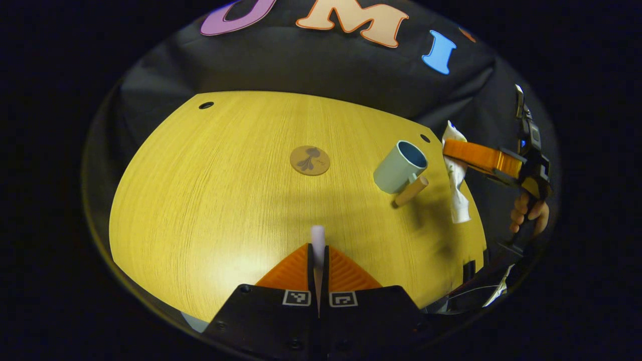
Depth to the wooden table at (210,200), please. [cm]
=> Its depth is about 19.3cm.
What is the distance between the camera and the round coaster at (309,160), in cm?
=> Maybe 28.0cm.
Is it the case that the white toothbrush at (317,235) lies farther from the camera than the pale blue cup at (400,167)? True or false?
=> False.
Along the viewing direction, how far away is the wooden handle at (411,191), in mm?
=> Maybe 213mm.
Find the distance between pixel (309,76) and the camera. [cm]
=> Maybe 36.1cm.
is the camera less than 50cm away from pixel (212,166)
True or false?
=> True.
